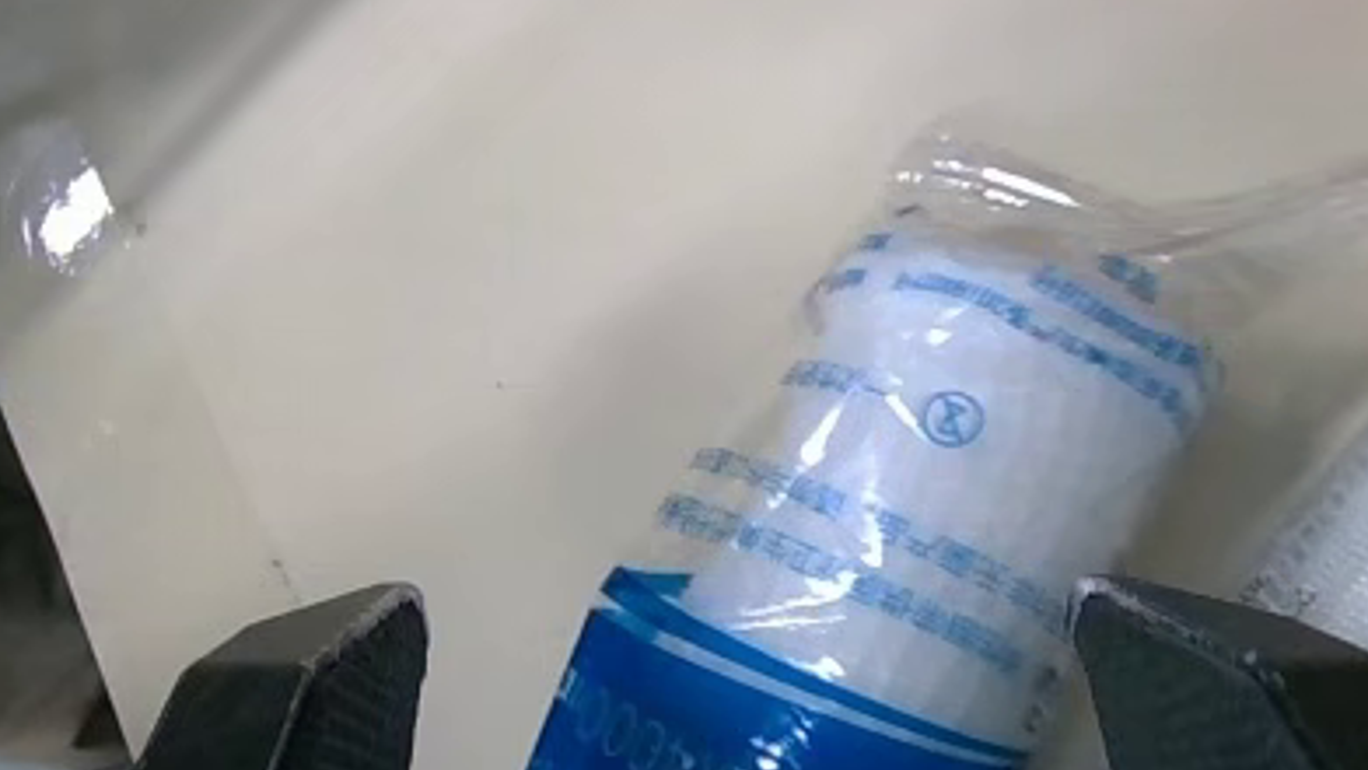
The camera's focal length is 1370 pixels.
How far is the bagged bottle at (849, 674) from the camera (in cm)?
11.3
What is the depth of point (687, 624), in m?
0.111
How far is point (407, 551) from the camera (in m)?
0.158
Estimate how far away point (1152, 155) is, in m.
0.130
